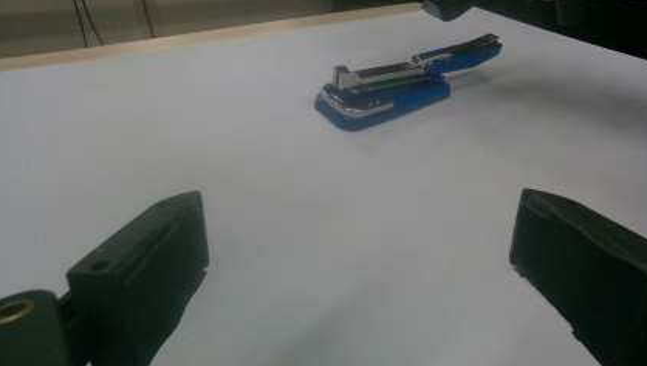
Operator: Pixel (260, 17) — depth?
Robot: 156.7 centimeters.
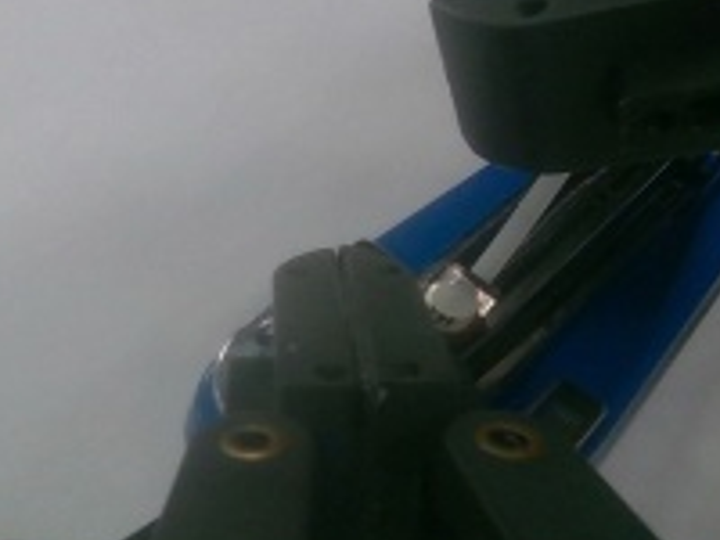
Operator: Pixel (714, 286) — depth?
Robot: 16.4 centimeters.
